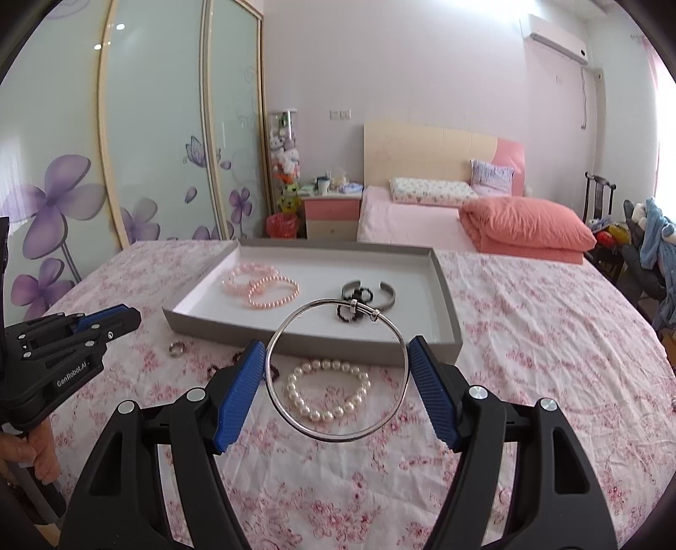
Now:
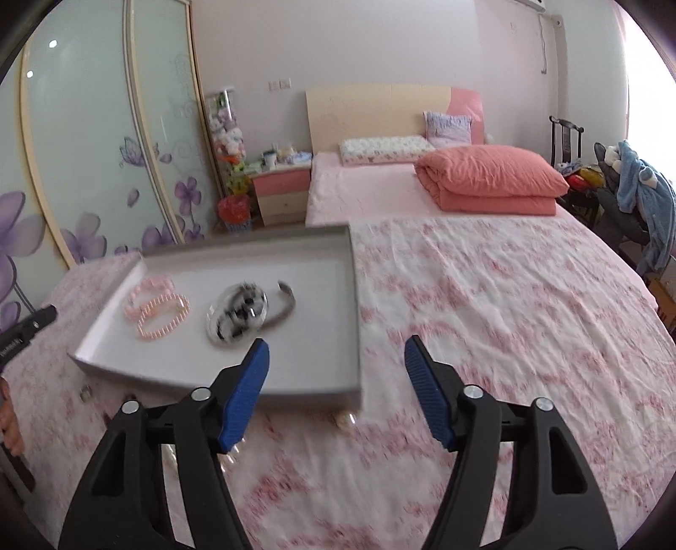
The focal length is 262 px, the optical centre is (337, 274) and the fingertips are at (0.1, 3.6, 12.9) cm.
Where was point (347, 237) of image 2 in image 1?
[431, 257]
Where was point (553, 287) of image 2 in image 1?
[573, 311]
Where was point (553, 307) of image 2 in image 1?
[572, 323]
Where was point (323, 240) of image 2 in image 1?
[407, 257]
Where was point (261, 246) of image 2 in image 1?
[353, 253]
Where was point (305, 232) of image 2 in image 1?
[391, 249]
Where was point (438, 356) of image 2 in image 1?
[498, 343]
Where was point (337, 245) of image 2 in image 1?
[420, 263]
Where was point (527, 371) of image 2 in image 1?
[555, 359]
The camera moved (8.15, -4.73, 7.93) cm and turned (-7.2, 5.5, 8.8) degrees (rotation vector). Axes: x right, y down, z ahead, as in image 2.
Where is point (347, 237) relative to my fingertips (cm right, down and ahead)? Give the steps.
In image 1: (431, 257)
Lens distortion: too large to triangulate
Estimated depth ≈ 30.1 cm
Right of the camera = (x - centre x) * depth / focal length = (347 - 337) * 30.1 / 262 = 1.1 cm
Down from the camera = (y - centre y) * depth / focal length = (237 - 274) * 30.1 / 262 = -4.3 cm
Offset = (right, down, depth) - fingertips = (1.1, -4.3, 30.1) - (0.1, 3.6, 12.9) = (1.0, -7.9, 17.2) cm
Would closing now pinch that exact spot? no
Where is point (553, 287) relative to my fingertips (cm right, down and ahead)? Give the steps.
In image 1: (573, 311)
Lens distortion: too large to triangulate
Estimated depth ≈ 22.1 cm
Right of the camera ≈ 24.5 cm
Down from the camera ≈ 1.5 cm
Offset = (right, down, depth) - fingertips = (24.5, 1.5, 22.1) - (0.1, 3.6, 12.9) = (24.4, -2.1, 9.2) cm
Would closing now pinch that exact spot? no
